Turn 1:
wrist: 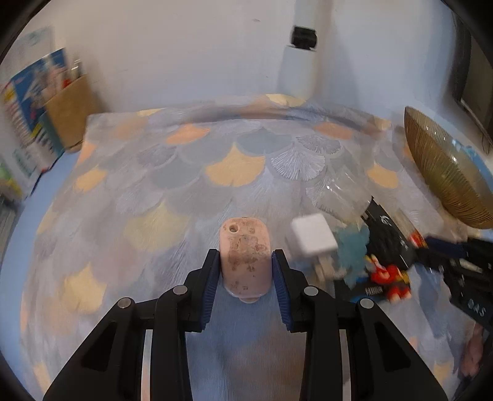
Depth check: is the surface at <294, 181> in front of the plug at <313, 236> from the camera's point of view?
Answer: Nope
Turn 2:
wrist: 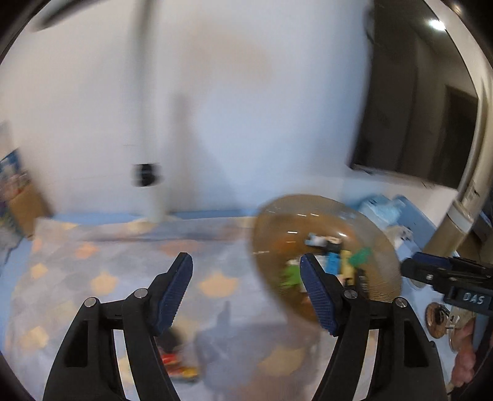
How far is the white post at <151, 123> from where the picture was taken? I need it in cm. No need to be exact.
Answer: 28 cm
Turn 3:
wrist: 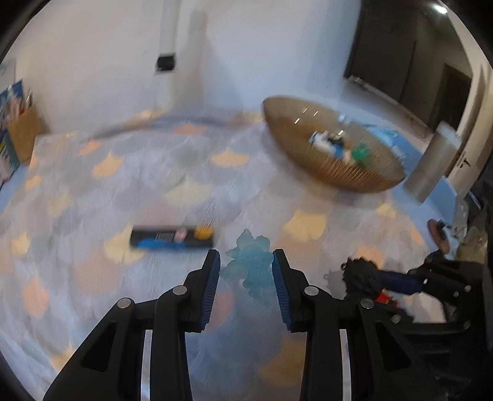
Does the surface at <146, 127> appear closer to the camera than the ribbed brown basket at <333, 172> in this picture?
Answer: Nope
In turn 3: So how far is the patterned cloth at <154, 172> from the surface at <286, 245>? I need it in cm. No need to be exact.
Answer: 19 cm
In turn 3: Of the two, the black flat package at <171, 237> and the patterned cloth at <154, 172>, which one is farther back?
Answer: The patterned cloth
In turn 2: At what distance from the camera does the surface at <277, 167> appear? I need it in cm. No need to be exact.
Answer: 39 cm
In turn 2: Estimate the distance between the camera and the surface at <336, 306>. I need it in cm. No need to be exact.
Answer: 7 cm
